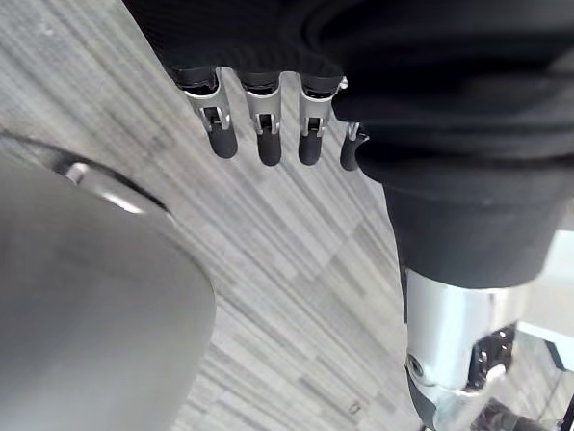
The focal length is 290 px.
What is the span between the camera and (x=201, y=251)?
21.93 inches

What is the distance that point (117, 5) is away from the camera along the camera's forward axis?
0.490 meters

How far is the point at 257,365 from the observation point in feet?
2.066

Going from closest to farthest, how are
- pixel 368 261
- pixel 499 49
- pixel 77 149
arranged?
pixel 499 49 → pixel 77 149 → pixel 368 261

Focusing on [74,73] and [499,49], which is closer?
[499,49]

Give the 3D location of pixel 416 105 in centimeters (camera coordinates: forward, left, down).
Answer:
(5.4, -2.4, -2.0)

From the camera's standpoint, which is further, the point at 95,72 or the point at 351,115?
the point at 95,72

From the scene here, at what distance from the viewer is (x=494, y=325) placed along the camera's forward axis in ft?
0.231

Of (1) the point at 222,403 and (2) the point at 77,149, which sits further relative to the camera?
(1) the point at 222,403

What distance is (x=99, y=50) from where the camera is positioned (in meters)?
0.486

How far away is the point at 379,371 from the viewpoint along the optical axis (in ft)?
2.640

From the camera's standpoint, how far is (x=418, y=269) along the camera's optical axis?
0.076m

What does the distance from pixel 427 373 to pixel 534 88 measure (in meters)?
0.084

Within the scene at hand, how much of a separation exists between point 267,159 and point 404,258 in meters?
0.139

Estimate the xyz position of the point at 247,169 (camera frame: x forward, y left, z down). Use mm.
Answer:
(599, 79, -95)

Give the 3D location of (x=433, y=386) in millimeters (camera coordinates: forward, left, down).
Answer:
(94, -50, 58)

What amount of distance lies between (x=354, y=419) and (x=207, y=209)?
2.320 feet

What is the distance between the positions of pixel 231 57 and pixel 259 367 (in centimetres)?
67.0

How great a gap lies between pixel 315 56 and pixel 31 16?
0.600 metres

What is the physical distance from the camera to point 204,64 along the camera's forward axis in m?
0.098

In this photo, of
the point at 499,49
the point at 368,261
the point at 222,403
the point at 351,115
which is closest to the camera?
the point at 499,49

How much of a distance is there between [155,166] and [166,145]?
0.043 m

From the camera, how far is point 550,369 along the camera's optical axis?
4.228 feet
